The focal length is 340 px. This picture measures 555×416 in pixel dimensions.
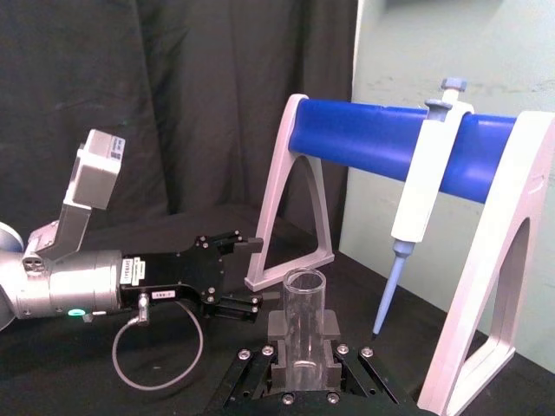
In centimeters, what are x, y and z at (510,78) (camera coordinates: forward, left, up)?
(58.9, -40.6, 22.7)

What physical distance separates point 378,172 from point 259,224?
203mm

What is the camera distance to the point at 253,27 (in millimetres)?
709

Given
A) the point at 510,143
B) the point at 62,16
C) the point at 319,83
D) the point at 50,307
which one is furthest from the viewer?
the point at 319,83

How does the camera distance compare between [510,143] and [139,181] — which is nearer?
[510,143]

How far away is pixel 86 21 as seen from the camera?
0.566 m

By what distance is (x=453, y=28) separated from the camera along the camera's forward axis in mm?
644

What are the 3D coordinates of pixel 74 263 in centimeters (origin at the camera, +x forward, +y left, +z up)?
(29.7, 17.8, -4.9)

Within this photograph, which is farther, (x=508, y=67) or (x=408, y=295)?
(x=508, y=67)

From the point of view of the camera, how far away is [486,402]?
0.337m

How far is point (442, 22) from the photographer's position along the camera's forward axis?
2.159ft

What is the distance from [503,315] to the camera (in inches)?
14.15

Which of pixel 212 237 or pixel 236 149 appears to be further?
pixel 236 149

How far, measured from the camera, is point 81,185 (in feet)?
0.741

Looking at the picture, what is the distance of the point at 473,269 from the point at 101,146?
29.4cm

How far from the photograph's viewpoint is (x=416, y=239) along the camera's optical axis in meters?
0.294

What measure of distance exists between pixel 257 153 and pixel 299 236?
0.838 ft

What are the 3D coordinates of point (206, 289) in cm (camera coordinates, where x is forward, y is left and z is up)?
(32.6, 6.7, -7.7)

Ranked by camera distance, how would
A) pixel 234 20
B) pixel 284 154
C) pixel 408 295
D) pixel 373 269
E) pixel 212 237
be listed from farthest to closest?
pixel 373 269
pixel 234 20
pixel 408 295
pixel 284 154
pixel 212 237

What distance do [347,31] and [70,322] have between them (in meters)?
0.792

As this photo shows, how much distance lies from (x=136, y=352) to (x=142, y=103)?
1.518 ft

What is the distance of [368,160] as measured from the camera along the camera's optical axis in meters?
0.360

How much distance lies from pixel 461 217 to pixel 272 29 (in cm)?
56.7
